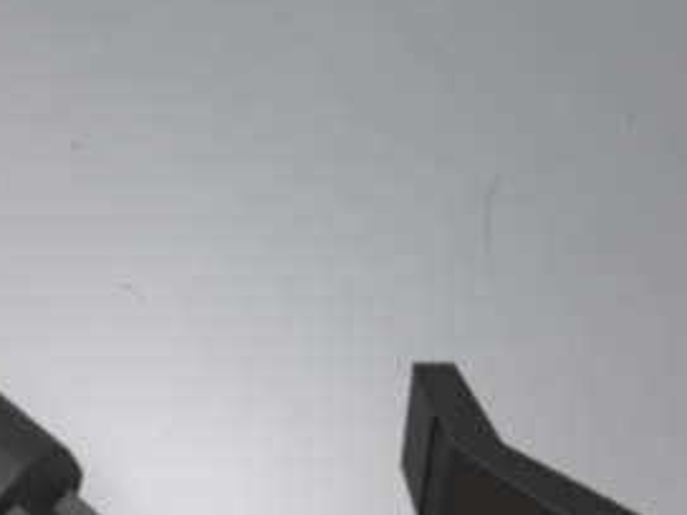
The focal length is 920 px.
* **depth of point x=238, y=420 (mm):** 250
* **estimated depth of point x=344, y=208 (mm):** 287
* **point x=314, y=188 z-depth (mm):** 291
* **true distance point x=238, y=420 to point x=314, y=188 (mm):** 80
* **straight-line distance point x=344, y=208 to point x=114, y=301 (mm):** 76
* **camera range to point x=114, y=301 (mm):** 268
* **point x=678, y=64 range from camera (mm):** 320
